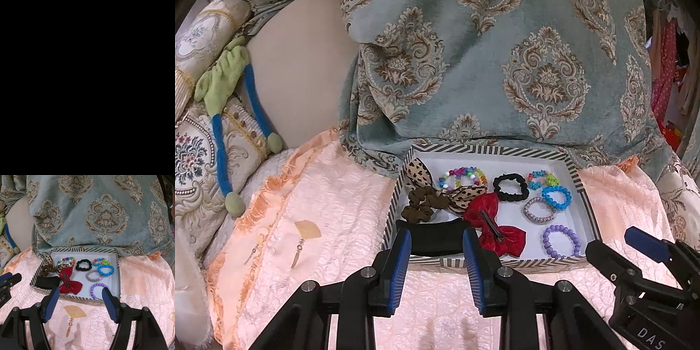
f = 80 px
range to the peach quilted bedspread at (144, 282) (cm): 26
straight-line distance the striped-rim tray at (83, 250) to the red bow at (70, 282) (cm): 17
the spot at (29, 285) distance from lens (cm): 28
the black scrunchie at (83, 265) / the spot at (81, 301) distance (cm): 16
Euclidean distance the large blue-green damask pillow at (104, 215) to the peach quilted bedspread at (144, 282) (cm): 34
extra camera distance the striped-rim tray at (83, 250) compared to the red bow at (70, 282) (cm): 11
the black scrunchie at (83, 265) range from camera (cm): 35
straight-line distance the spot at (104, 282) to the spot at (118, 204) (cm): 36
